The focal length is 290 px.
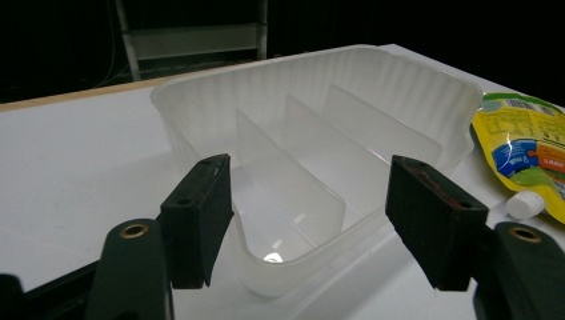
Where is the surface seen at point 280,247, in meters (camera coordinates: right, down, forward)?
(-0.002, 0.064, 0.212)

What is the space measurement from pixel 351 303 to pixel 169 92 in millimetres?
187

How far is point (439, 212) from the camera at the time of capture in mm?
73

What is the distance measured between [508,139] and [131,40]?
1604 millimetres

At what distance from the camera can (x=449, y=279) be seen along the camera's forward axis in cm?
7.2

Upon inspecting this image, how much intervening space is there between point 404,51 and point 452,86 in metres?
0.405

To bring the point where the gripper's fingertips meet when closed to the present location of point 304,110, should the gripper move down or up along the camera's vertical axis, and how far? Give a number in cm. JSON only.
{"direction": "up", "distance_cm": 5.1}

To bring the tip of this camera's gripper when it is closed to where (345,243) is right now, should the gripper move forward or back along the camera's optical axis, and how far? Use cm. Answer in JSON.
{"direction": "forward", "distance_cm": 7.0}

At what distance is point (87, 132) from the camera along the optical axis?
11.77 inches

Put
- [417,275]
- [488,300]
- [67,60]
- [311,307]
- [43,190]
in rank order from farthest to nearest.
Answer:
[67,60] > [43,190] > [417,275] > [311,307] > [488,300]

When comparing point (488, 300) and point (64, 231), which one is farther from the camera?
point (64, 231)

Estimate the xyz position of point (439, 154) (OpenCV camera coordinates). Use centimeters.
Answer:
(11.9, -0.5, 21.9)

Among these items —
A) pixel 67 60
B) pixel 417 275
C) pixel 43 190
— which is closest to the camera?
pixel 417 275

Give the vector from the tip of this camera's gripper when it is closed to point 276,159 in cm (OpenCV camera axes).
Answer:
(-1.4, -0.8, 10.2)

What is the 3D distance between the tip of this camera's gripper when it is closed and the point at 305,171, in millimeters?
74

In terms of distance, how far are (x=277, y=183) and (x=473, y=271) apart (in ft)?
0.544

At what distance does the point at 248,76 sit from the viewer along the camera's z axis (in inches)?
9.43

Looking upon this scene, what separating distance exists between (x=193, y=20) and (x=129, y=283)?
1.776m

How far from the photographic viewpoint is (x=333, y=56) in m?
0.285

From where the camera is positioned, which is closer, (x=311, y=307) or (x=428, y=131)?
(x=311, y=307)

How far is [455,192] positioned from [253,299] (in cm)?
14.7

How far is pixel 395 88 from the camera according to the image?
29.4 cm

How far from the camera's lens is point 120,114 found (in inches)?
13.03

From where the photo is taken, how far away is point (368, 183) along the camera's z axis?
0.735ft

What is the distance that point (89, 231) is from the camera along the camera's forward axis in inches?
8.21

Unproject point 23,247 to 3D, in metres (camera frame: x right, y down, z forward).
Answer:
(-0.176, 0.059, 0.195)

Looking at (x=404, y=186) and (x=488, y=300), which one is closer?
(x=488, y=300)
